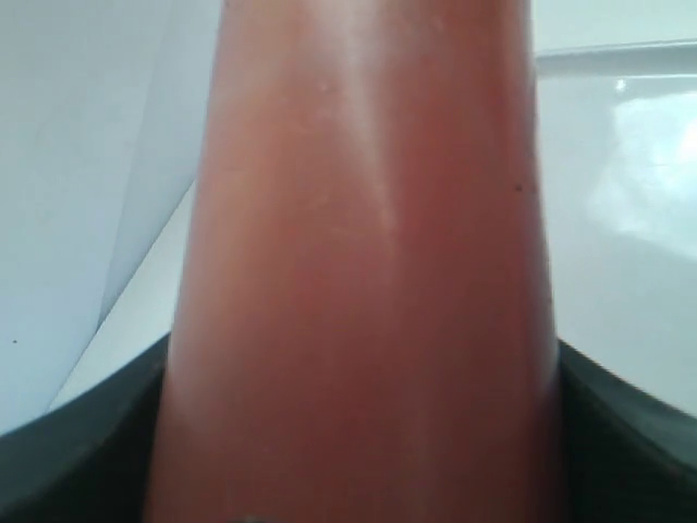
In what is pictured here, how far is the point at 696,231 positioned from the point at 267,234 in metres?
0.269

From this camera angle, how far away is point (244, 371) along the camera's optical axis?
0.075 meters

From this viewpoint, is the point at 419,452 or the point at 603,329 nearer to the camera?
the point at 419,452

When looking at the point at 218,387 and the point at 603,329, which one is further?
the point at 603,329

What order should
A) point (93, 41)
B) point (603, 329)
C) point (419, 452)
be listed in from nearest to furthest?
point (419, 452) → point (603, 329) → point (93, 41)

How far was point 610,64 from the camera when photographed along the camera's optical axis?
34.4cm

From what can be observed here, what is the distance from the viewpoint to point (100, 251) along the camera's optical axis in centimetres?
53.2

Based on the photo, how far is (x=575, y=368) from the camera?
91 mm

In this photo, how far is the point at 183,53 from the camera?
0.555 metres

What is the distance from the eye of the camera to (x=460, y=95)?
0.083 meters

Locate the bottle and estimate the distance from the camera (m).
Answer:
[369,274], 0.074 m

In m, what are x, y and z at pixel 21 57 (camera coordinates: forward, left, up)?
(0.446, 0.268, 0.148)

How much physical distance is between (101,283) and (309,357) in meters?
0.527

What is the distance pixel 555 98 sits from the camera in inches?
14.11

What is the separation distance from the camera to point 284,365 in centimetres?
7.3

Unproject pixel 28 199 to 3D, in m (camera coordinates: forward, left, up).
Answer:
(0.471, 0.277, 0.033)

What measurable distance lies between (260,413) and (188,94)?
0.551 m

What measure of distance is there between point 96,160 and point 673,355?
0.483m
